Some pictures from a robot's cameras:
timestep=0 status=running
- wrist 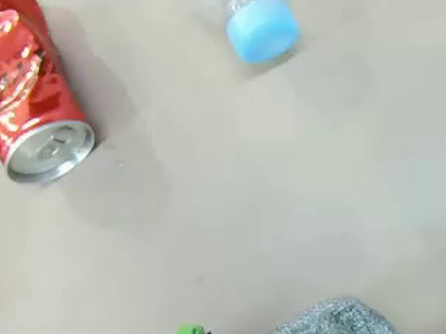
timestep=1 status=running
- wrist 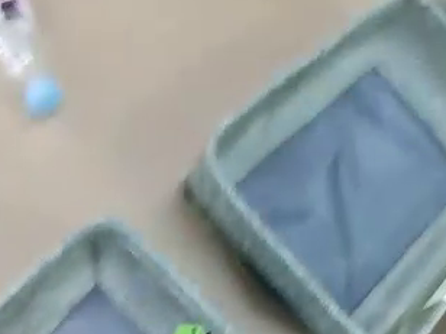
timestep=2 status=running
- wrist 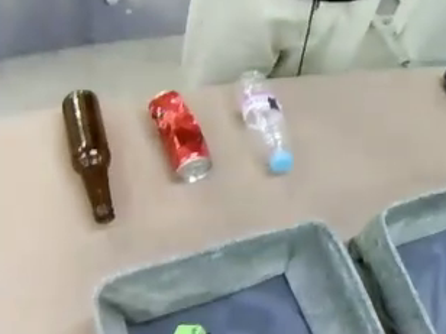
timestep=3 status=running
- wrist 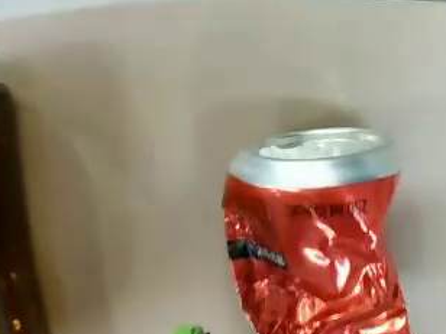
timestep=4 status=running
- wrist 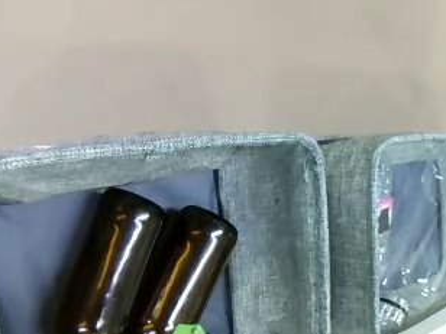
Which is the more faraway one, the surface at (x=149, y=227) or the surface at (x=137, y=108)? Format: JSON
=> {"result": "surface at (x=137, y=108)"}
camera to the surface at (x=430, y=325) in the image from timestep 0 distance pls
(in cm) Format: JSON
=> {"result_cm": 21.4}
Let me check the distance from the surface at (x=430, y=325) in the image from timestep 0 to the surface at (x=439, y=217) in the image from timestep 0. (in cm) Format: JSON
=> {"result_cm": 5.0}
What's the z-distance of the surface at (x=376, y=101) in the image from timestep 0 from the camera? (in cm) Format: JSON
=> {"result_cm": 24.4}
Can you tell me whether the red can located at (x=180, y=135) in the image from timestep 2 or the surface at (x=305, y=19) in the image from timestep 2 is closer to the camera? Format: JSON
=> {"result": "red can located at (x=180, y=135) in the image from timestep 2"}
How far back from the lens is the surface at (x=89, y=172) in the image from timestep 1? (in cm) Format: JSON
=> {"result_cm": 46.6}
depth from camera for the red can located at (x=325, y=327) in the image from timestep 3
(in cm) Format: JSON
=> {"result_cm": 13.6}
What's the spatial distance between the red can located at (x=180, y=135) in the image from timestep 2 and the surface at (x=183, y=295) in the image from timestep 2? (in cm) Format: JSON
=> {"result_cm": 24.4}
